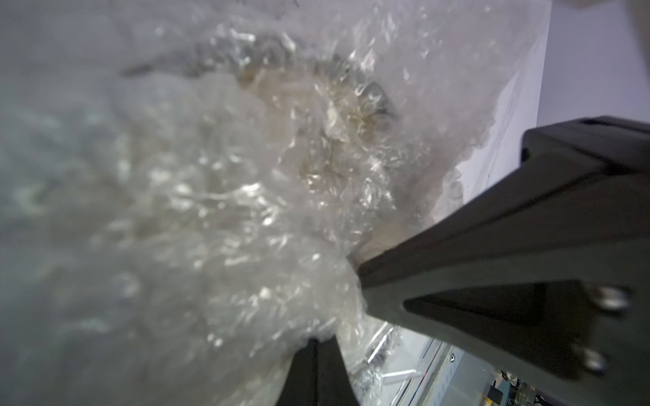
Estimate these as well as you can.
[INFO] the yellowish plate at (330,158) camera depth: 3.3 inches
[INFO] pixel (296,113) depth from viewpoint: 2.8 inches
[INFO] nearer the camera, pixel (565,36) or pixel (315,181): Pixel (315,181)
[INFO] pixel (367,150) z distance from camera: 3.9 inches
